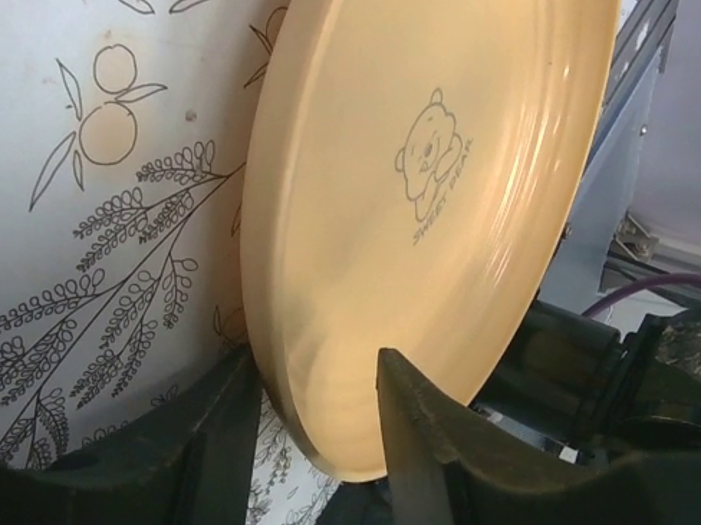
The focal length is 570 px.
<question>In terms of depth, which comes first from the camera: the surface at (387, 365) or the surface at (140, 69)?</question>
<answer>surface at (140, 69)</answer>
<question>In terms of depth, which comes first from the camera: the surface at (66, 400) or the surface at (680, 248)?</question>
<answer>surface at (66, 400)</answer>
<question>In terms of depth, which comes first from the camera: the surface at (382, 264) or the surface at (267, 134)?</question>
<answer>surface at (267, 134)</answer>
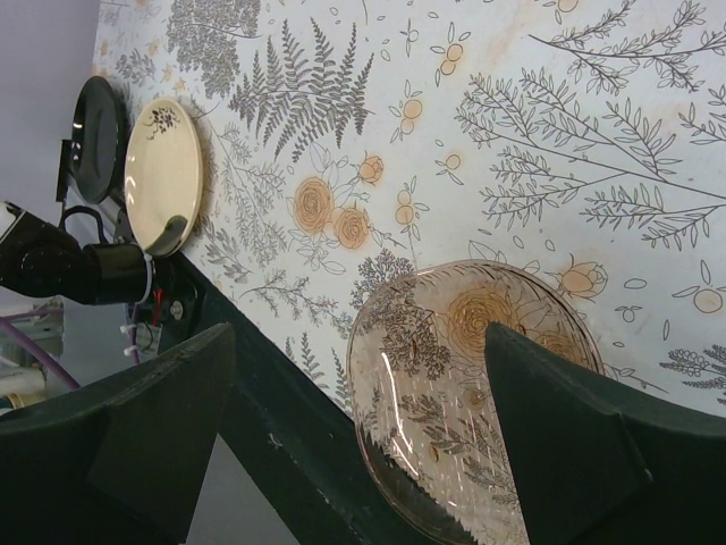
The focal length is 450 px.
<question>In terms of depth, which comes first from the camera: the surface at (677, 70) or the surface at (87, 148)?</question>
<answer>surface at (677, 70)</answer>
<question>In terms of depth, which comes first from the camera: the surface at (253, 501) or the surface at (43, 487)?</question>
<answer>surface at (43, 487)</answer>
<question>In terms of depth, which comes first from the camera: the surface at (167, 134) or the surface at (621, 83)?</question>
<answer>surface at (621, 83)</answer>
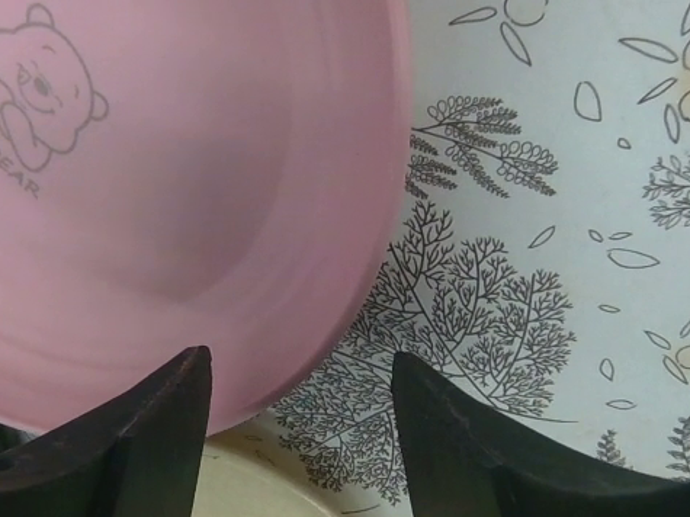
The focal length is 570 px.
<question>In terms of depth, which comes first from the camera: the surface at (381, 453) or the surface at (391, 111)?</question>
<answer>surface at (391, 111)</answer>
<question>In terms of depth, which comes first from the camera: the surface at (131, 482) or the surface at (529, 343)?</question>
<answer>surface at (131, 482)</answer>
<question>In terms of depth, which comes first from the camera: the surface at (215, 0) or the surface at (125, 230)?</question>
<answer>surface at (215, 0)</answer>
